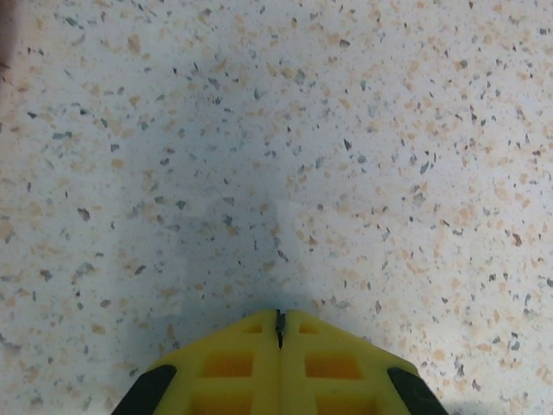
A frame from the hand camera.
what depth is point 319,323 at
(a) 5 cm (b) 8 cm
(b)
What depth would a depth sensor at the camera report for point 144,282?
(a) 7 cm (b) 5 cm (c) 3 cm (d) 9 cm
(d)
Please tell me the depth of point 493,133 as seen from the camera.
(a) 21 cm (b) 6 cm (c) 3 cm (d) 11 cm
(d)
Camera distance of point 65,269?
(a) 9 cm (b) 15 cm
(a)
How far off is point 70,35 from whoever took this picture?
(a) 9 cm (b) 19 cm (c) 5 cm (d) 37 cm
(a)
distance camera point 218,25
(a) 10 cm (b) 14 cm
(a)
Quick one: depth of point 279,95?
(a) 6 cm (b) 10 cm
(b)
